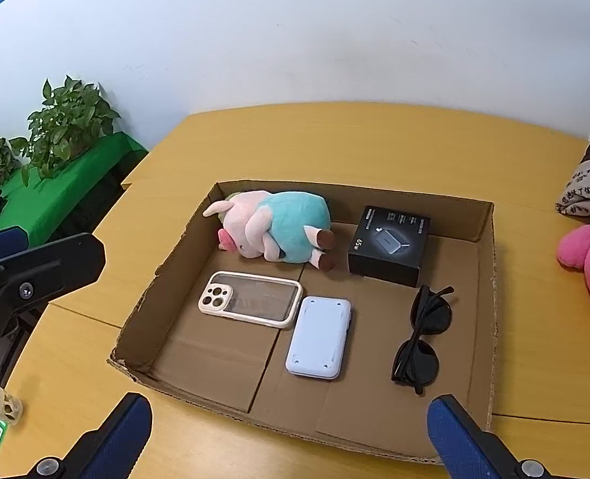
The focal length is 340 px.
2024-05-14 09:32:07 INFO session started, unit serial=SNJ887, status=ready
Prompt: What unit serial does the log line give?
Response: The unit serial in the log line is SNJ887.

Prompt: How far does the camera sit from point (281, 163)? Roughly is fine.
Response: The camera's distance to point (281, 163) comes out to 762 mm.

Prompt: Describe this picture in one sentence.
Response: A shallow cardboard box on a yellow wooden table holds a pink and blue plush toy, a small black box, a phone case, a white rectangular device and black sunglasses, with parts of a gripper at the edges of the view.

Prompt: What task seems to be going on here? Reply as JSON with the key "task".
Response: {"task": "picking up or sorting items in a cardboard box with a gripper"}

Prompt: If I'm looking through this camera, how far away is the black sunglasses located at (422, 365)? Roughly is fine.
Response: The camera's distance to the black sunglasses located at (422, 365) comes out to 373 mm.

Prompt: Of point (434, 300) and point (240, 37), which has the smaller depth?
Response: Of point (434, 300) and point (240, 37), the one in front from the camera's view is point (434, 300).

